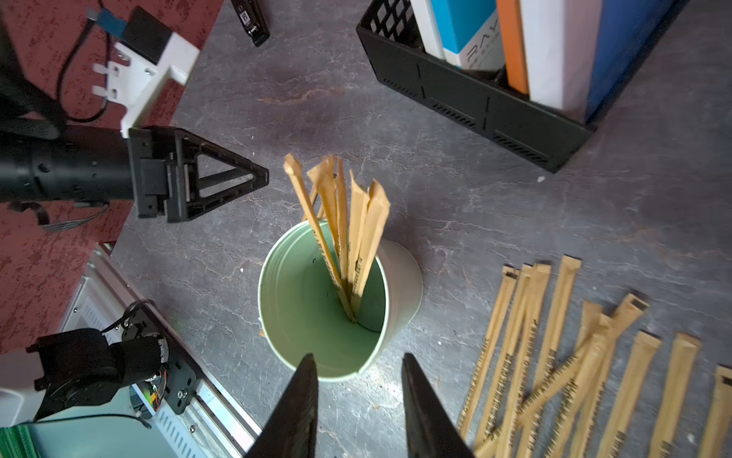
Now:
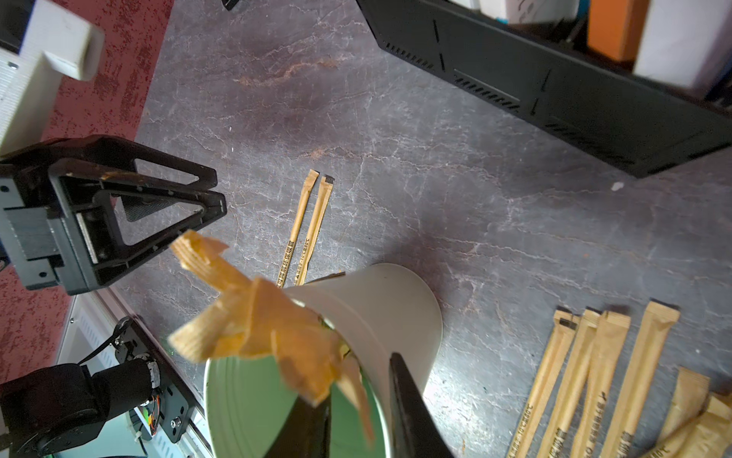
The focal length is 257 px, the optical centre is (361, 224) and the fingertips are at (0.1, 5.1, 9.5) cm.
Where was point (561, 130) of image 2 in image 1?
[503, 140]
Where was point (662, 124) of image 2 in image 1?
[552, 131]
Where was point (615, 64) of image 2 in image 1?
[522, 95]
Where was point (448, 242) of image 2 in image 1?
[427, 221]
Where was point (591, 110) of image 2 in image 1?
[516, 124]
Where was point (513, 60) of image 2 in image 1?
[467, 91]
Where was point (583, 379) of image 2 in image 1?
[522, 315]
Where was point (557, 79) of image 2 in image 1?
[493, 104]
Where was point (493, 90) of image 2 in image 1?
[457, 112]
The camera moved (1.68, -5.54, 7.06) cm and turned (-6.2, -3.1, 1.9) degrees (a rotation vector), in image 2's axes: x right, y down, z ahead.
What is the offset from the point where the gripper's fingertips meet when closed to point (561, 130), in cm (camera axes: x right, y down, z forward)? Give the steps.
Same point in image 1: (503, 140)
Lens distortion: small
Without the rotation = (503, 140) rotated by (6.2, 3.1, -1.9) degrees = (525, 99)
Shift in x = 525 - 561 = -36 px
Pixels from centre = 525 - 361 = 164 px
Depth = (focal length * move right - pixels from centre * move ahead) / shift = (257 * 1.68 - 164 * 7.06) / (-36) = (431.76 - 1157.84) / (-36) = -726.08 / (-36) = 20.2 cm
Right of the camera ≈ 15.8 cm
Down from the camera ≈ -6.9 cm
Offset = (right, down, depth) - fingertips = (15.8, -6.9, 20.2) - (0.1, 5.1, 9.5) = (15.7, -12.0, 10.7) cm
Would closing now pinch that exact spot? no
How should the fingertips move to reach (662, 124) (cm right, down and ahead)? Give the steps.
Same point in image 1: (552, 131)
Lens distortion: small
Without the rotation = (552, 131) rotated by (6.2, 3.1, -1.9) degrees = (581, 86)
Shift in x = 581 - 662 = -81 px
Pixels from centre = 581 - 361 = 220 px
Depth = (focal length * move right - pixels from centre * move ahead) / shift = (257 * 1.68 - 220 * 7.06) / (-81) = (431.76 - 1553.2) / (-81) = -1121.44 / (-81) = 13.8 cm
Right of the camera ≈ 16.3 cm
Down from the camera ≈ -5.0 cm
Offset = (right, down, depth) - fingertips = (16.3, -5.0, 13.8) - (0.1, 5.1, 9.5) = (16.2, -10.1, 4.3) cm
Would closing now pinch that exact spot? no
